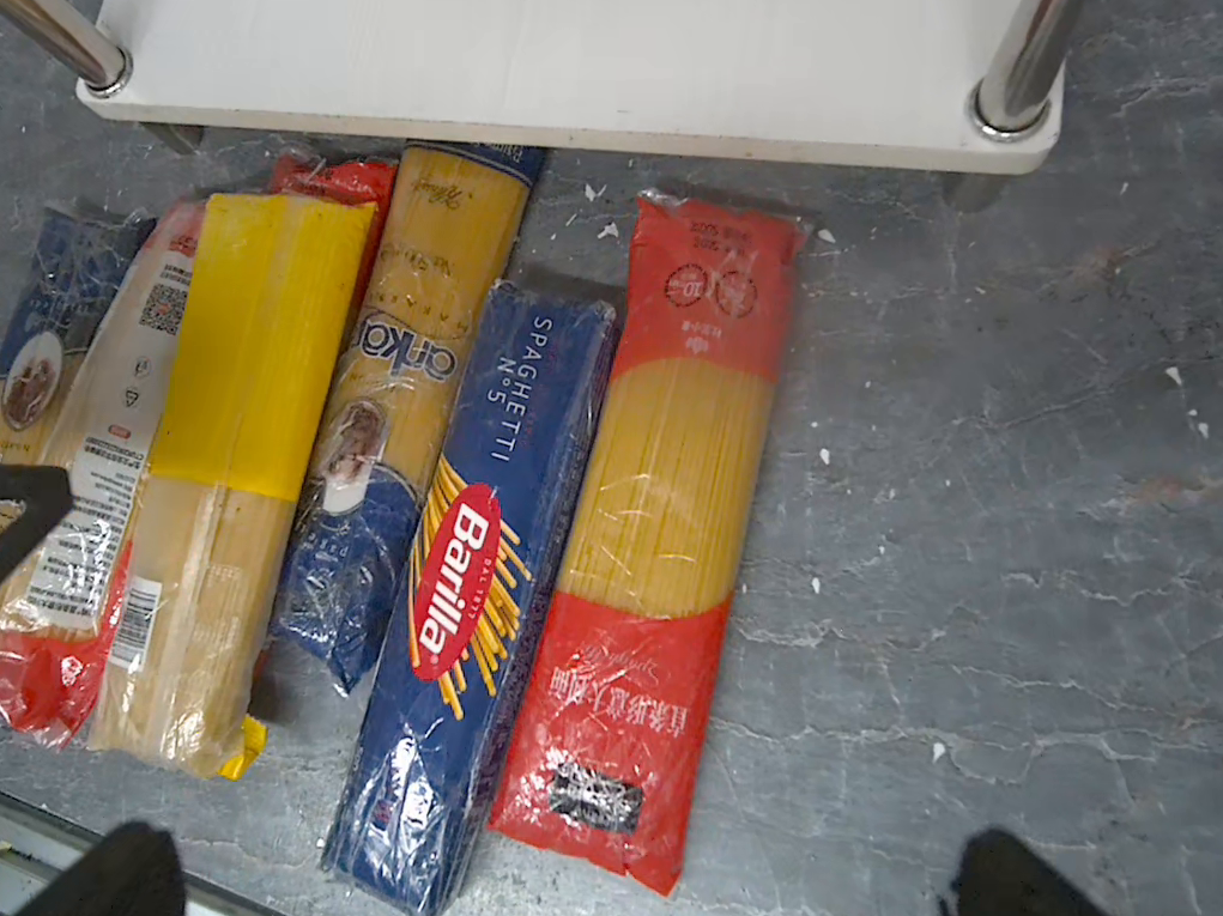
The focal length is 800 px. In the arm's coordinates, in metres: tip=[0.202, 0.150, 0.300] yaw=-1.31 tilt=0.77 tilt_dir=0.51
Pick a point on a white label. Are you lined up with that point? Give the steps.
White label: at (140, 605)
Where the gripper would land if lowered vertically: (702, 701)
Gap right in the image ≈ -0.253 m
Gap up in the image ≈ 0.041 m
Image right, in the arm's axes = (cos(yaw), sin(yaw)) = (cos(-1.31), sin(-1.31)) = (0.258, -0.966)
Image up, in the arm's axes = (-sin(yaw), cos(yaw)) = (0.966, 0.258)
Move = gap right · image right + gap up · image up = -0.253 · (0.258, -0.966) + 0.041 · (0.966, 0.258) = (-0.026, 0.255) m
New position = tip + move = (0.202, 0.150) + (-0.026, 0.255) = (0.176, 0.405) m
Length of the move = √((-0.026)² + 0.255²) = 0.256 m
Lined up (within 0.02 m)? 0.256 ≥ 0.02, so no
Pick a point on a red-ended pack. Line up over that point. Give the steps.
Red-ended pack: at (595, 800)
Where the gripper would land if lowered vertically: (702, 701)
Gap right in the image ≈ -0.047 m
Gap up in the image ≈ -0.037 m
Image right, in the arm's axes = (cos(yaw), sin(yaw)) = (cos(-1.31), sin(-1.31)) = (0.258, -0.966)
Image up, in the arm's axes = (-sin(yaw), cos(yaw)) = (0.966, 0.258)
Move = gap right · image right + gap up · image up = -0.047 · (0.258, -0.966) + (-0.037) · (0.966, 0.258) = (-0.048, 0.036) m
New position = tip + move = (0.202, 0.150) + (-0.048, 0.036) = (0.154, 0.186) m
Length of the move = √((-0.048)² + 0.036²) = 0.060 m
Lined up before the move (within 0.02 m)? 0.060 ≥ 0.02, so no
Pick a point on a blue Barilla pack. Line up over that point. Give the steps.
Blue Barilla pack: at (500, 505)
Where the gripper would land if lowered vertically: (702, 701)
Gap right in the image ≈ -0.085 m
Gap up in the image ≈ 0.080 m
Image right, in the arm's axes = (cos(yaw), sin(yaw)) = (cos(-1.31), sin(-1.31)) = (0.258, -0.966)
Image up, in the arm's axes = (-sin(yaw), cos(yaw)) = (0.966, 0.258)
Move = gap right · image right + gap up · image up = -0.085 · (0.258, -0.966) + 0.080 · (0.966, 0.258) = (0.055, 0.103) m
New position = tip + move = (0.202, 0.150) + (0.055, 0.103) = (0.257, 0.253) m
Length of the move = √(0.055² + 0.103²) = 0.117 m
Lined up before the move (within 0.02 m)? 0.117 ≥ 0.02, so no
